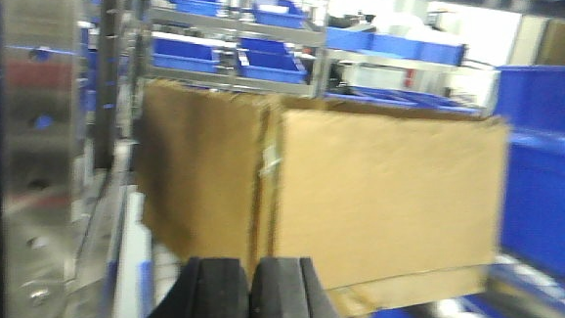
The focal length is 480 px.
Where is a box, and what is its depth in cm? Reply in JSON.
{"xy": [369, 198], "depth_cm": 45.4}
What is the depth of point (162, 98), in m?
0.587
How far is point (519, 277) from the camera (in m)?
0.571
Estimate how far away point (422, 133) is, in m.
0.475
